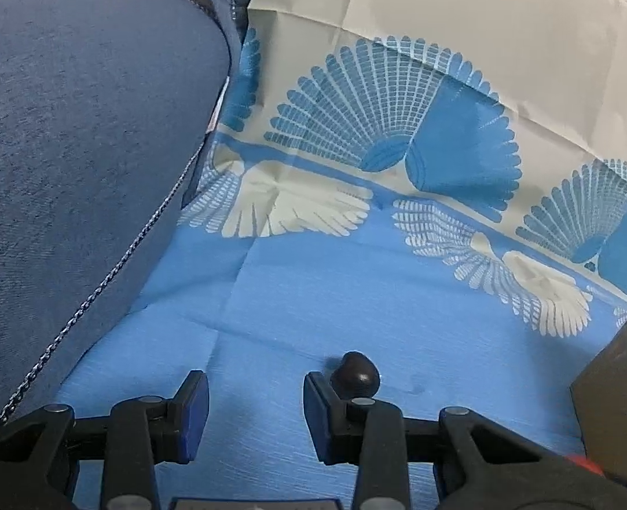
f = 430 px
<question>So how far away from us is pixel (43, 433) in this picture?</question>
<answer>71 millimeters.</answer>
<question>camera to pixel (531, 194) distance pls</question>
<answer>448 millimeters.</answer>
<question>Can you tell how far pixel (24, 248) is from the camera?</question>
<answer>123 millimeters.</answer>
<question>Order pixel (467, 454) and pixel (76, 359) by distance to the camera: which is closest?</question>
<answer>Pixel (467, 454).</answer>
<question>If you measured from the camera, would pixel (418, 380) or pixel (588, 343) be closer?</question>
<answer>Pixel (418, 380).</answer>
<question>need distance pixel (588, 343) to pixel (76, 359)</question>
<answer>456 millimeters.</answer>
